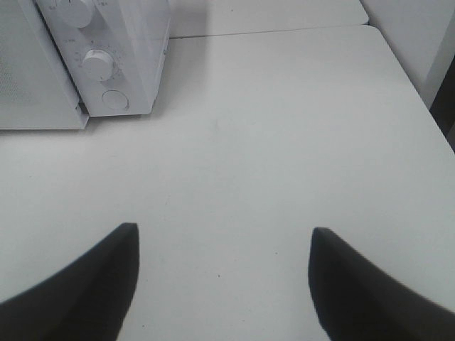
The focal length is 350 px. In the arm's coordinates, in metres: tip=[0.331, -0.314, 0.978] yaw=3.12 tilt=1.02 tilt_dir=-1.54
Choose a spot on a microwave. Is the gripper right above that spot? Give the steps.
Microwave: pixel (135, 42)
Spot straight below the gripper: below the picture
Offset right in the picture ≈ -0.126 m
Offset up in the picture ≈ 0.352 m
Picture right, in the arm's axes = (cos(yaw), sin(yaw)) = (cos(3.12), sin(3.12)) = (-1.000, 0.022)
Picture up, in the arm's axes = (-sin(yaw), cos(yaw)) = (-0.022, -1.000)
Move = offset right × picture right + offset up × picture up = -0.126 × (-1.000, 0.022) + 0.352 × (-0.022, -1.000) = (0.118, -0.355) m
New position = tip + move = (0.331, -0.314) + (0.118, -0.355) = (0.449, -0.669) m
Distance to move = √(0.118² + (-0.355)²) = 0.374 m
Lined up (within 0.02 m)? 0.374 ≥ 0.02, so no
